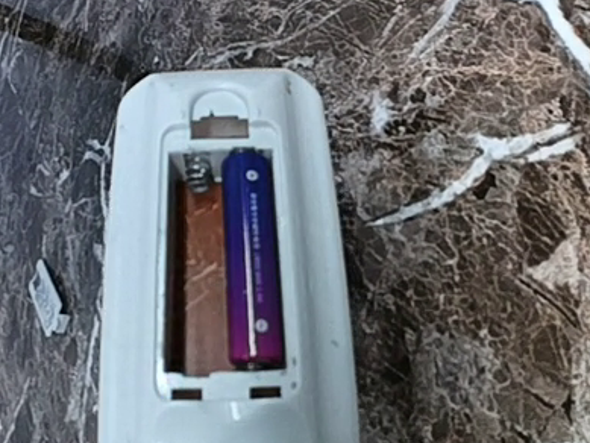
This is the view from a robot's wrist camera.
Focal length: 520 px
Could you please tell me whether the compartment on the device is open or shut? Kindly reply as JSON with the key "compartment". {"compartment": "open"}
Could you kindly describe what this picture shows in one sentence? A white remote control lies on a dark, marbled surface with its battery compartment uncovered, showing one blue and purple battery beside an empty slot.
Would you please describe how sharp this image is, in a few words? Slightly soft, with smeared fine detail
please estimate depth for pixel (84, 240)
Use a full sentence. The camera sees pixel (84, 240) at a depth of 10.9 inches.
